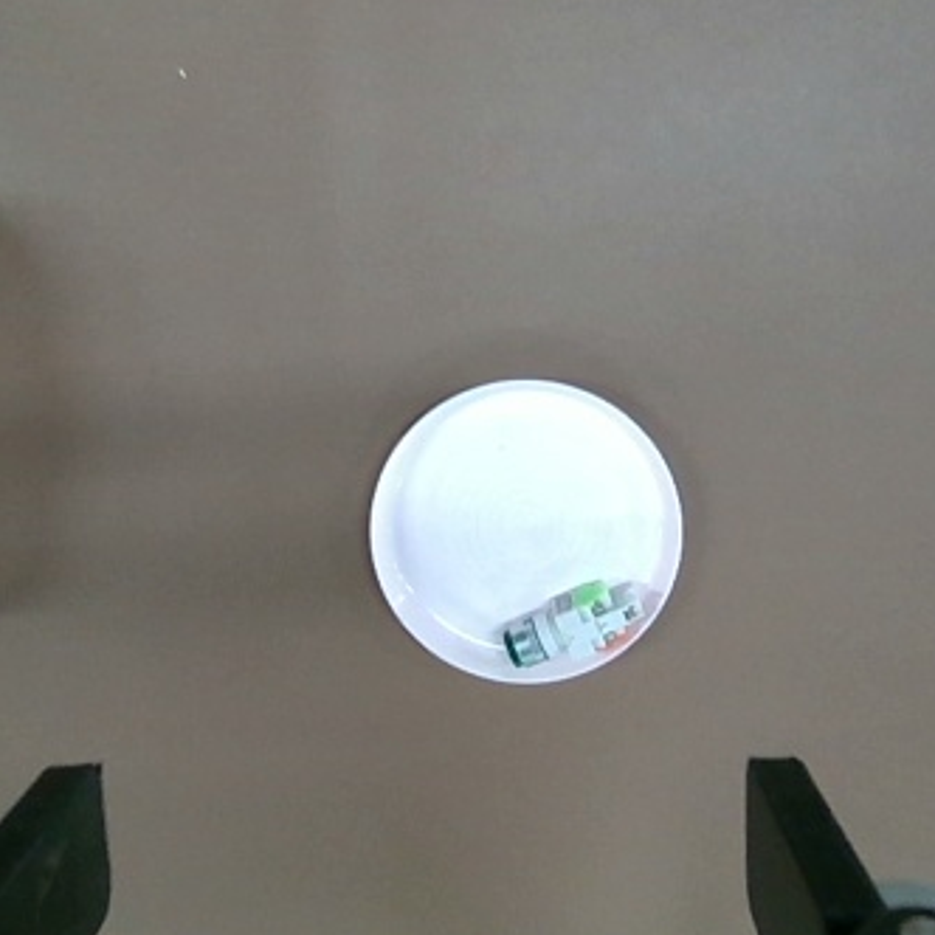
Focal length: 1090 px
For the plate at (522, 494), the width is 184 mm.
